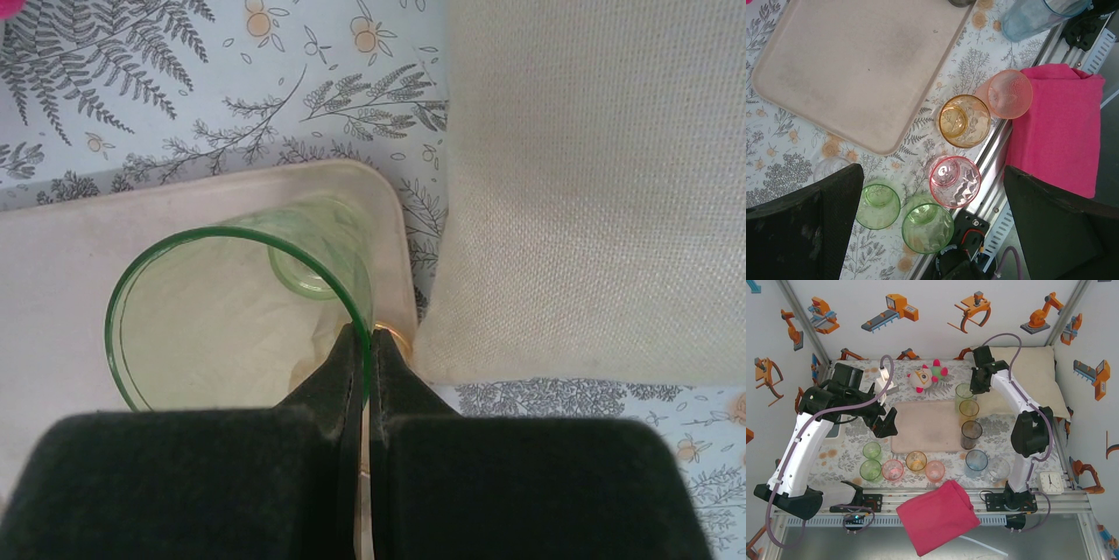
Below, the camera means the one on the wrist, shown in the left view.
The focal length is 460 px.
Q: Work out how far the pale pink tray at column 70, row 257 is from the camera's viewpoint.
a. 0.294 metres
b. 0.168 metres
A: a. 0.294 metres
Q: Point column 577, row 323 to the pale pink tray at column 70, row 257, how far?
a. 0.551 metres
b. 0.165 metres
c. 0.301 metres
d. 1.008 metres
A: c. 0.301 metres
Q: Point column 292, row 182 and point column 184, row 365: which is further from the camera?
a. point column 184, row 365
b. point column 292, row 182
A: b. point column 292, row 182
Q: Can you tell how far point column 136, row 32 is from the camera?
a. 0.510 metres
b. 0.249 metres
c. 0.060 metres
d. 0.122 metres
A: b. 0.249 metres
